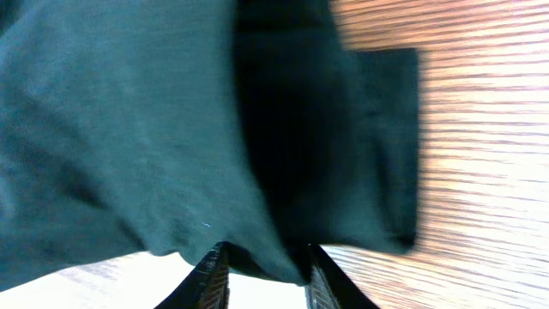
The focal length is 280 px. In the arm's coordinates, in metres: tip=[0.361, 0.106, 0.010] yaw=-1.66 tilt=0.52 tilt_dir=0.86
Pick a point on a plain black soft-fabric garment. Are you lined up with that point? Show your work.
Plain black soft-fabric garment: pixel (258, 150)
Where the gripper would land: (289, 236)
Gap right in the image: about -0.012 m
Gap up in the image: about 0.034 m
Image right, in the arm's axes = (cos(yaw), sin(yaw)) = (cos(-1.66), sin(-1.66)) = (-0.089, -0.996)
Image up, in the arm's axes = (-sin(yaw), cos(yaw)) = (0.996, -0.089)
Move = gap right * image right + gap up * image up = -0.012 * (-0.089, -0.996) + 0.034 * (0.996, -0.089) = (0.035, 0.009) m
New position = tip + move = (0.361, 0.106) + (0.035, 0.009) = (0.396, 0.115) m
Distance to move = sqrt(0.035^2 + 0.009^2) = 0.036 m
Lined up (within 0.02 m)? 0.036 >= 0.02, so no
